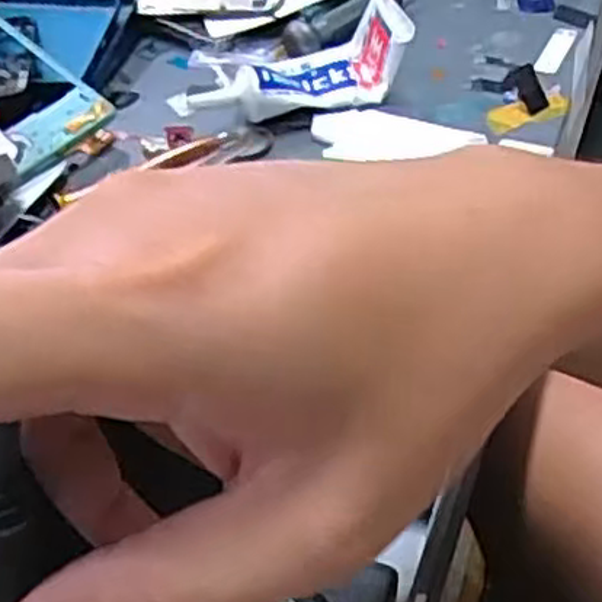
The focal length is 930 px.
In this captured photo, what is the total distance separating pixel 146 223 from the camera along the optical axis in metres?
0.166

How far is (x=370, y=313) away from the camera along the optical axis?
164 mm

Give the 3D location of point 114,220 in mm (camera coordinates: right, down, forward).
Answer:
(-33, -14, 167)

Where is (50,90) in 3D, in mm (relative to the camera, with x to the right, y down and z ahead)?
(-133, -112, 509)

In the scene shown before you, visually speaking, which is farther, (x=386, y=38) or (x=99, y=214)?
(x=386, y=38)

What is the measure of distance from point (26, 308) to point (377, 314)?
0.192 ft

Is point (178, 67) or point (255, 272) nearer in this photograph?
point (255, 272)

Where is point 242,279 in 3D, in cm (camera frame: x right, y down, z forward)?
(-1.0, -0.3, 15.7)

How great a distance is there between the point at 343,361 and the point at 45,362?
1.94 inches

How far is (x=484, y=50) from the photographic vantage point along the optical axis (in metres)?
0.517

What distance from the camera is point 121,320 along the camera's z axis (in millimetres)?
152

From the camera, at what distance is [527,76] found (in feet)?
1.549

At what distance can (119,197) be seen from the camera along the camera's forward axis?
171mm

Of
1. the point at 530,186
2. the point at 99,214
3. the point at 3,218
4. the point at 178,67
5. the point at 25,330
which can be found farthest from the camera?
the point at 178,67

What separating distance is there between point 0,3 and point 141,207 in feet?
1.460

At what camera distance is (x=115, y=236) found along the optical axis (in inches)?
6.43

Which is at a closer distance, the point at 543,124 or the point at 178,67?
the point at 543,124

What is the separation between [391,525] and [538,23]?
43.0 cm

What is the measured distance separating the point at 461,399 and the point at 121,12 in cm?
44.3

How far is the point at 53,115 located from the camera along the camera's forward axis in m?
0.483

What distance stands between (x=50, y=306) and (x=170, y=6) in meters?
0.502

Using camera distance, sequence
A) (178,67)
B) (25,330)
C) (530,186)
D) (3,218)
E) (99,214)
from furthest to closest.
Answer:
(178,67), (3,218), (530,186), (99,214), (25,330)

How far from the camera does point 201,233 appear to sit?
161 millimetres
